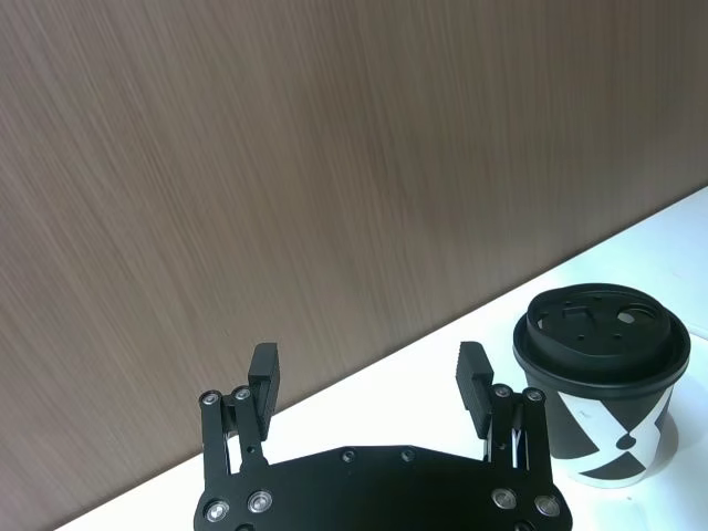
how far away is the surface at [549, 173] from the camera in this shot
Tell me briefly.
Its depth is about 18 inches.
If you stretched a string from the surface at [549, 173] straight to the surface at [72, 425], how long would it be? Tell me briefly.
They're about 20 inches apart.
What depth does the camera see the surface at [508, 153] at? Tell me briefly.
It's about 17 inches away.
which of the surface at [455, 51] and the surface at [705, 208] does the camera see from farther away
Tell me briefly.
Probably the surface at [705, 208].
How far off is the surface at [175, 392] from whoever took this picture? Tell me briefly.
I'd say 14 inches.
Let me know the depth of the surface at [72, 425]. Tell me briefly.
Around 13 inches.
Distance, the surface at [705, 208] to the surface at [508, 153]? Tell me briefly.
Straight line: 12 inches.
The surface at [503, 239] is how far from the camera? Tell me briefly.
Its depth is about 18 inches.
